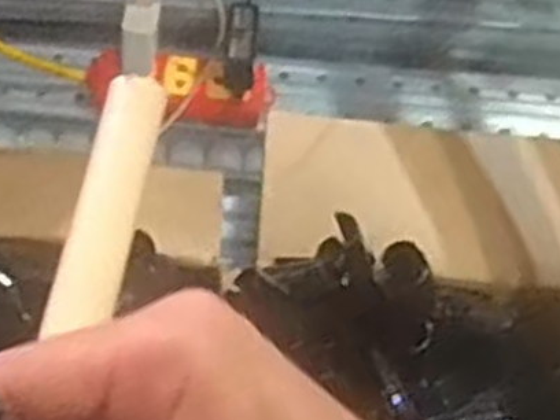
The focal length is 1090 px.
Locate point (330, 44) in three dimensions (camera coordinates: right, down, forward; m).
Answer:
(0.048, -0.157, 1.033)

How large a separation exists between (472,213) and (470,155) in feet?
0.164

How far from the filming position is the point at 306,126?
83.6 cm

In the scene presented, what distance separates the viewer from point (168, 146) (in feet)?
3.329

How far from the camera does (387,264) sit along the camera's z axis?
0.750 metres

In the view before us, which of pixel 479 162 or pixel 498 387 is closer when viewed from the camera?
pixel 498 387

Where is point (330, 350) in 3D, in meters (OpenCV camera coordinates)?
(0.033, 0.093, 0.752)

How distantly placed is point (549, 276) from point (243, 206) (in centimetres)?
23.6

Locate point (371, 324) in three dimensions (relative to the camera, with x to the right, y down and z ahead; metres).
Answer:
(0.060, 0.076, 0.753)

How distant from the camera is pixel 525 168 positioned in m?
0.856

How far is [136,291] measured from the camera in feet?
2.488

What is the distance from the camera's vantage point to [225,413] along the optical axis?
9.55 inches

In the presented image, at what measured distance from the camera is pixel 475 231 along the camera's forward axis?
82.6cm

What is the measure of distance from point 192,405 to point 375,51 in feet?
2.690

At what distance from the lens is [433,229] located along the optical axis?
82.3 cm

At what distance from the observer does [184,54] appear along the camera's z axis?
0.978 meters

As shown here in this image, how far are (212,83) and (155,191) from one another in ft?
0.381

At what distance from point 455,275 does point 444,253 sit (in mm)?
18

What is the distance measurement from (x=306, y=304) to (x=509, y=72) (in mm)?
401
